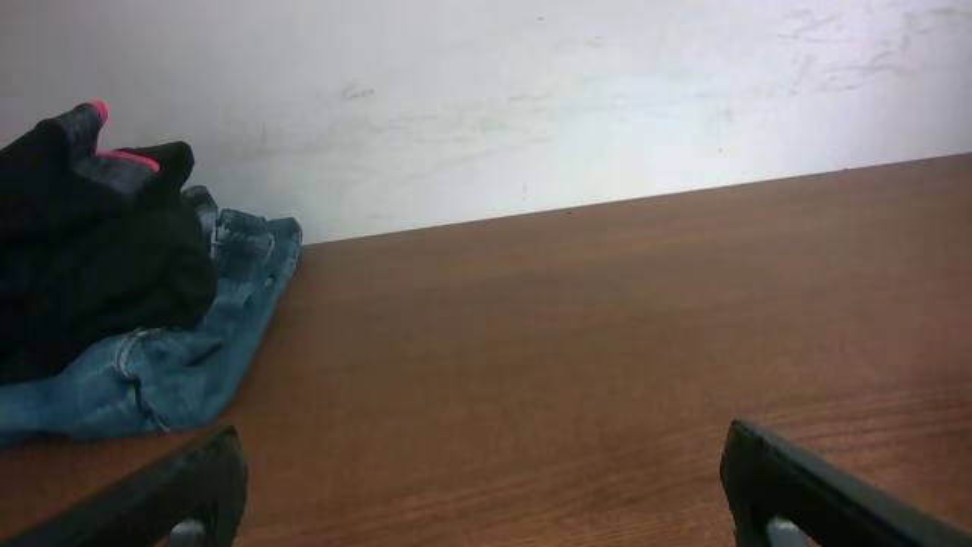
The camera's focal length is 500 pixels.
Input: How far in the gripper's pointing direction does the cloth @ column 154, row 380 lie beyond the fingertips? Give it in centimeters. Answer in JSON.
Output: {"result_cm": 19.1}
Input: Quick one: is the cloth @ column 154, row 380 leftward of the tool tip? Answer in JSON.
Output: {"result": true}
